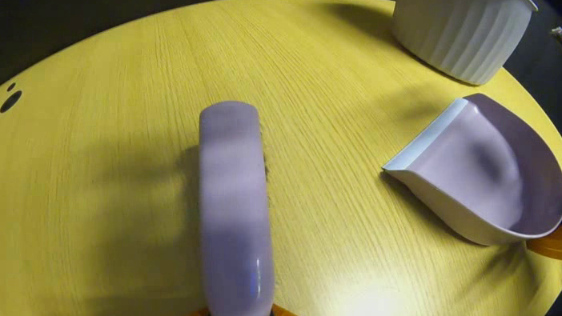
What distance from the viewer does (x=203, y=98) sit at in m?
0.224

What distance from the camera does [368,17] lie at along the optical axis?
1.150 feet

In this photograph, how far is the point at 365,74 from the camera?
26.4 cm

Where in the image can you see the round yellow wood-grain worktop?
[85,222]

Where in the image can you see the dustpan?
(485, 178)

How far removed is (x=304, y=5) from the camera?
34.4 centimetres
